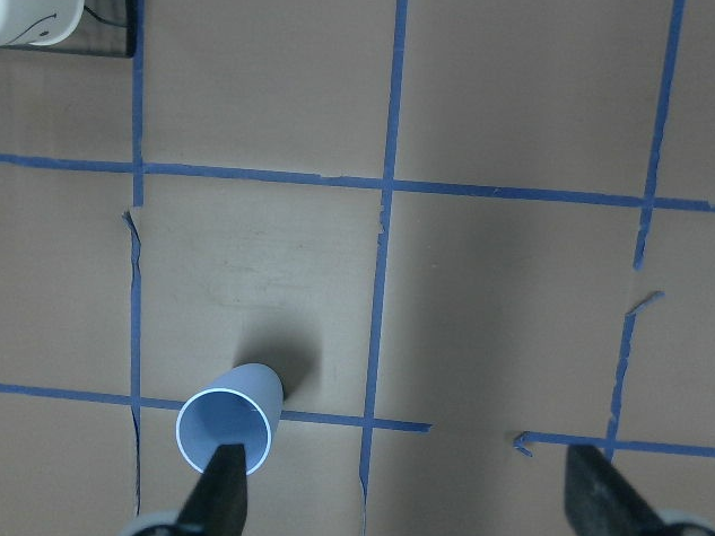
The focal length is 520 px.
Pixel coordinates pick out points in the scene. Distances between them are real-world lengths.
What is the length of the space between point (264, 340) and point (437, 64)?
0.309 m

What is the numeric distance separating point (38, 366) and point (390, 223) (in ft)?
1.277

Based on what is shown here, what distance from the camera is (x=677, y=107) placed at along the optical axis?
1.533 ft

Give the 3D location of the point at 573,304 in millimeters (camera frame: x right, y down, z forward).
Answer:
(206, 34, 498)

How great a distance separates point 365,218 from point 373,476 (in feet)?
0.868

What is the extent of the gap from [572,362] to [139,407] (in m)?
0.437

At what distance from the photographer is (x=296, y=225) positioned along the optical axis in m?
0.503

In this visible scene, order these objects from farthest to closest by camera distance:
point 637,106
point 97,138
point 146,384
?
point 146,384 > point 97,138 > point 637,106

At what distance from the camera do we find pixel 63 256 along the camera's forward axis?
1.712 feet

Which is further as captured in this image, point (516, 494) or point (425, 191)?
point (516, 494)

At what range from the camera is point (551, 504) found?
529mm

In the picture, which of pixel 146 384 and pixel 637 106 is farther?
pixel 146 384

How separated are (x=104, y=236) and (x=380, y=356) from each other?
0.295m

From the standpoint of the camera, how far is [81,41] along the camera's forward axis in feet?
1.571

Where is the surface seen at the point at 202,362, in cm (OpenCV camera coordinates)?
(-15.6, 9.6, 53.0)

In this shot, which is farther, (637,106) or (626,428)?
(626,428)

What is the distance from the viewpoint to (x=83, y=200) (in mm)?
512

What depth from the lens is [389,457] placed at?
53.2cm

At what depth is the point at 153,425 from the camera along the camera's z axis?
0.543 metres

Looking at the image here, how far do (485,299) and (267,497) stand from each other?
0.305 meters

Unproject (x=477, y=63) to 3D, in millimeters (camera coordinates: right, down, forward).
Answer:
(108, -184, 472)

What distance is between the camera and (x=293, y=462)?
54.0cm

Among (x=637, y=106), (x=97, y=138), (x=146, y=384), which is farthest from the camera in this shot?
(x=146, y=384)
